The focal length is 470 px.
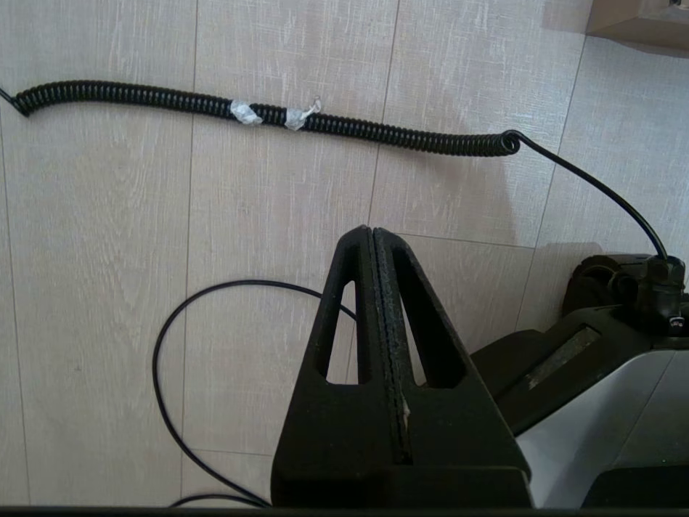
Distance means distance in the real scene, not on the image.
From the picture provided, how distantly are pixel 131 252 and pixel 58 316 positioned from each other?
0.410 feet

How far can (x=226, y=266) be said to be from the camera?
21.78 inches

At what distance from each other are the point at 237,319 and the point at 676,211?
538 mm

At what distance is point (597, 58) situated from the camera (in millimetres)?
520

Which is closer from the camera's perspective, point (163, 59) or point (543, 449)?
point (543, 449)

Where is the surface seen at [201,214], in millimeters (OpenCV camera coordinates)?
(-164, -50, 536)

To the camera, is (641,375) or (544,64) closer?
(641,375)

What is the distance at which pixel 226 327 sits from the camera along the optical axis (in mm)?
571

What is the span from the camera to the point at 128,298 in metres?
0.56

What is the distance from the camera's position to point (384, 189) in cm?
54.3

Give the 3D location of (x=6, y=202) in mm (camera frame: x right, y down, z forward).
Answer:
(-383, -63, 519)

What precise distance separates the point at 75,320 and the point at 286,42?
40.6 centimetres

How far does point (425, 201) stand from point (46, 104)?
423 millimetres

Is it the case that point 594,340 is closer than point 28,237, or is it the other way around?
point 594,340

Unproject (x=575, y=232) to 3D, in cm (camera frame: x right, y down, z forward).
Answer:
(27.4, -3.1, 56.8)

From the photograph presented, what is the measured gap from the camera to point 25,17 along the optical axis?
47.4 cm

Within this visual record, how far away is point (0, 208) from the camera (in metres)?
0.52

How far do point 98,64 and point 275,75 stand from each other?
187 mm

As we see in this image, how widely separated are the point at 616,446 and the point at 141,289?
50.2 centimetres

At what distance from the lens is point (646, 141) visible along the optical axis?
0.55 metres

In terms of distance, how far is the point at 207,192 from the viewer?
53.1 centimetres
